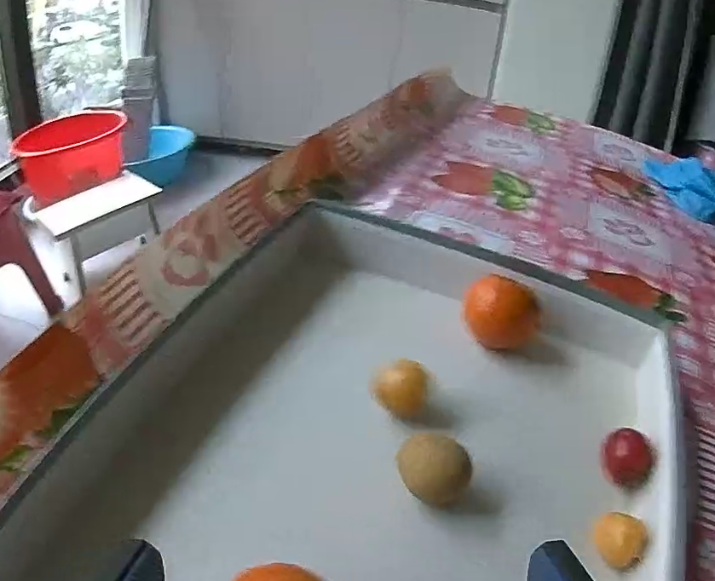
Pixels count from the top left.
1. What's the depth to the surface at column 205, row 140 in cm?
177.1
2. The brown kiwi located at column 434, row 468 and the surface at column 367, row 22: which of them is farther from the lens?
surface at column 367, row 22
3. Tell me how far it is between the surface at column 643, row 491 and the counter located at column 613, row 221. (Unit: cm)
28.5
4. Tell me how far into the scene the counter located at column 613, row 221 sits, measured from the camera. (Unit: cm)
41.1
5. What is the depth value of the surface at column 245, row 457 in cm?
19.0
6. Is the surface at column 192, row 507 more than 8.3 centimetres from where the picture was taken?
yes
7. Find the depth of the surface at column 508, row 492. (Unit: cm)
18.7
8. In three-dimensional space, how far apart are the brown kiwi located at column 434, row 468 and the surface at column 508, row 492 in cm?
4.0
